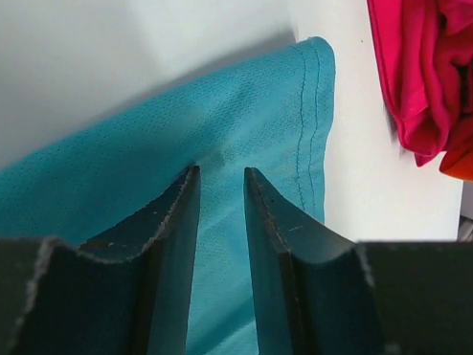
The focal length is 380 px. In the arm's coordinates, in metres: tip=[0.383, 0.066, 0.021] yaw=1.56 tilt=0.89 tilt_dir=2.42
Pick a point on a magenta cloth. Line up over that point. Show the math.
Magenta cloth: at (429, 16)
Spot straight below the gripper: (213, 171)
Error right in the picture ≈ 0.148 m
Error up in the picture ≈ 0.063 m
Picture right, in the arm's axes = (cos(yaw), sin(yaw)) = (cos(1.56), sin(1.56)) = (0.011, 1.000)
Picture up, in the arm's axes = (-sin(yaw), cos(yaw)) = (-1.000, 0.011)
Move = error right × picture right + error up × picture up = 0.148 × (0.011, 1.000) + 0.063 × (-1.000, 0.011) = (-0.061, 0.149) m
Goal = tip + move = (0.383, 0.066) + (-0.061, 0.149) = (0.322, 0.215) m
Distance to move = √((-0.061)² + 0.149²) = 0.161 m
Lined up before moving (within 0.02 m)? 0.161 ≥ 0.02, so no
